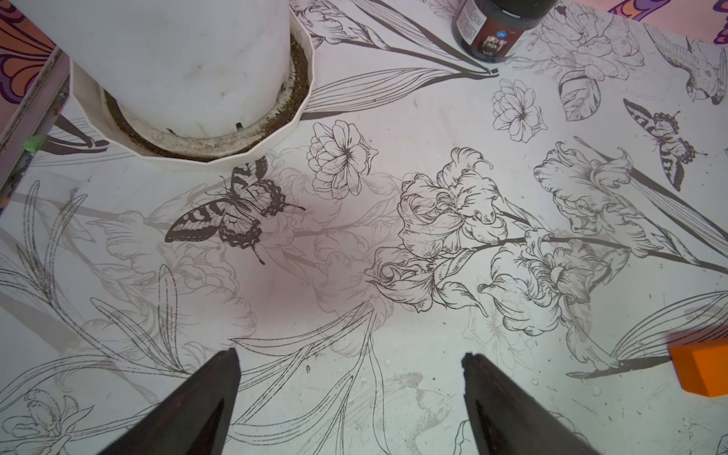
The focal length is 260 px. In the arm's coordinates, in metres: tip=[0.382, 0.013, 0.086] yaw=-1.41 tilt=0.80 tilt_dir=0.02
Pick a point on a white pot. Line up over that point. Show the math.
White pot: at (189, 66)
Going straight down, the gripper lands at: (336, 344)
Error right in the image ≈ -0.084 m
Error up in the image ≈ 0.132 m
Image right, in the arm's axes = (cos(yaw), sin(yaw)) = (cos(-1.41), sin(-1.41)) = (0.160, -0.987)
Image up, in the arm's axes = (-sin(yaw), cos(yaw)) = (0.987, 0.160)
Move = error right * image right + error up * image up = -0.084 * (0.160, -0.987) + 0.132 * (0.987, 0.160) = (0.117, 0.104) m
New position = tip + move = (0.382, 0.013) + (0.117, 0.104) = (0.499, 0.117) m
Distance to move = sqrt(0.117^2 + 0.104^2) = 0.157 m
Lined up to begin with (within 0.02 m)? 0.157 >= 0.02, so no
